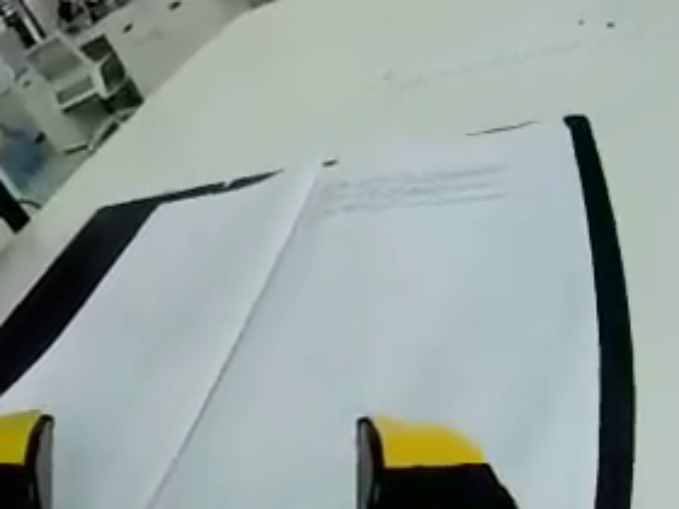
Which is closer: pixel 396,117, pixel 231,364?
That's pixel 231,364.
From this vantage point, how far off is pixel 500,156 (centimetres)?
31.6 centimetres.
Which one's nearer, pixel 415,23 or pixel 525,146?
Pixel 525,146 is closest.
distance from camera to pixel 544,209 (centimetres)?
Depth: 26.9 centimetres.
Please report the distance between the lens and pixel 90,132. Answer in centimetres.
Close to 314.9 centimetres.
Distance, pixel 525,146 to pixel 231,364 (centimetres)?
It's about 22.4 centimetres.
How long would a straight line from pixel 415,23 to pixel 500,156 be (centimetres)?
They're about 34.4 centimetres apart.
